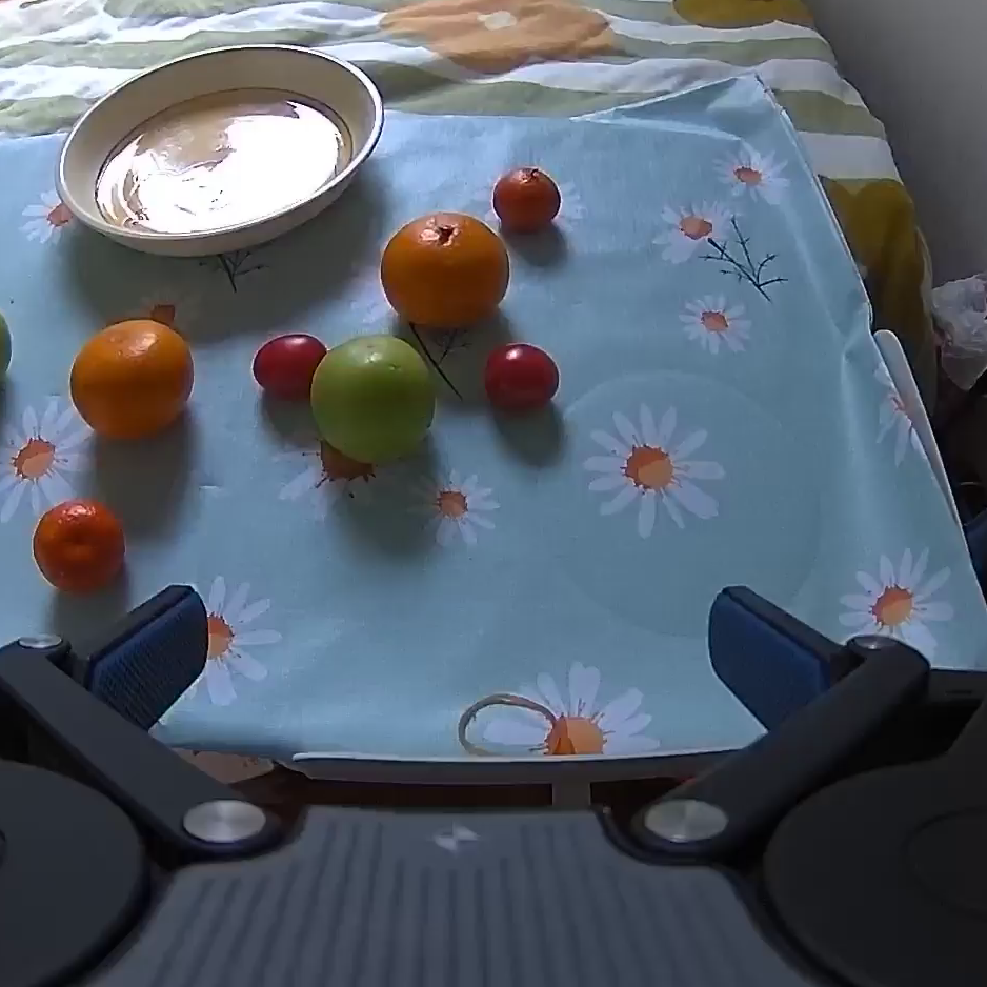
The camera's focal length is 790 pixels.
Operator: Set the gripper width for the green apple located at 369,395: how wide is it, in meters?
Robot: 0.052m or so.
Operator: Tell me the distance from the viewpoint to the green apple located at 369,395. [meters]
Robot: The depth is 0.319m.
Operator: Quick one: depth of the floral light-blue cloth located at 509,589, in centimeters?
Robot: Roughly 31.2cm from the viewpoint.
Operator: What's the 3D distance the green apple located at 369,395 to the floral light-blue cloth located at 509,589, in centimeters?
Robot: It's about 9.8cm.
